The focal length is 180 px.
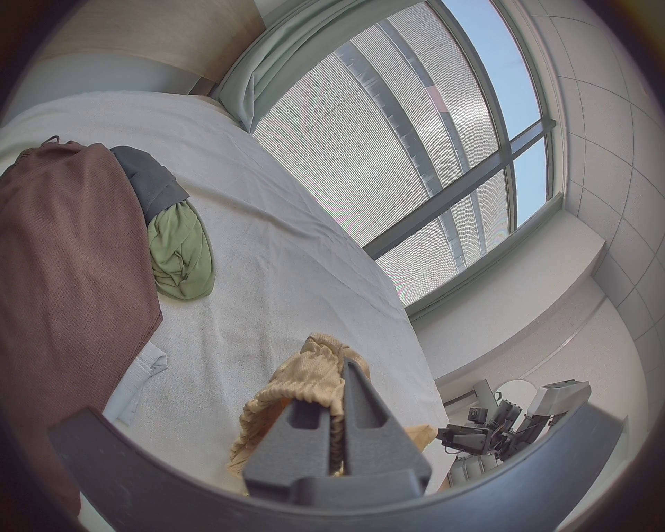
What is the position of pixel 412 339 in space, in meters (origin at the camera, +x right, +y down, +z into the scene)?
(0.522, 0.476, 1.056)

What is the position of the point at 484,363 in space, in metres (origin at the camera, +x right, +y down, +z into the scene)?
(1.814, 1.162, 1.568)

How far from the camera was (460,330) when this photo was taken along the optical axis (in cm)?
160.4

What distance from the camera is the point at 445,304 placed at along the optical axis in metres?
1.840

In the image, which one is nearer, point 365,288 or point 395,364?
point 395,364

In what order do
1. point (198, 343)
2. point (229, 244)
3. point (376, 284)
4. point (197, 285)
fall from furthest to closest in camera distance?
1. point (376, 284)
2. point (229, 244)
3. point (197, 285)
4. point (198, 343)

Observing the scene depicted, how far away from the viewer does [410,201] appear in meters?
1.327

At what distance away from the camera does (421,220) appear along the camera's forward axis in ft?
4.385

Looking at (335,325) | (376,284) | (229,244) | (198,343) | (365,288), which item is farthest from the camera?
(376,284)

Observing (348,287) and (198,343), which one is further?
(348,287)

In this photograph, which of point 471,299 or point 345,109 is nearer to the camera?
point 345,109

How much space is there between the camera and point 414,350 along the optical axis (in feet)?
3.013

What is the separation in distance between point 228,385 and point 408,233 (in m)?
1.498

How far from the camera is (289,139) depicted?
908mm

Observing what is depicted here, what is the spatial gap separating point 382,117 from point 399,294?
1650 millimetres

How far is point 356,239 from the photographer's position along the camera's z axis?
1.499m

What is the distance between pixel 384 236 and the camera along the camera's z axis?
1.496 m

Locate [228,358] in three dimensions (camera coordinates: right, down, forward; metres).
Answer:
(-0.132, 0.117, 0.192)

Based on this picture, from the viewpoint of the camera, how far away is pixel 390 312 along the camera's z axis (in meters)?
0.953

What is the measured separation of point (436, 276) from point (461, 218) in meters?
0.691

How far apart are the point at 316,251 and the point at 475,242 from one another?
1.848m

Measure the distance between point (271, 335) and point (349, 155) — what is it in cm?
113.7

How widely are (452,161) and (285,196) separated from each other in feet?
4.424
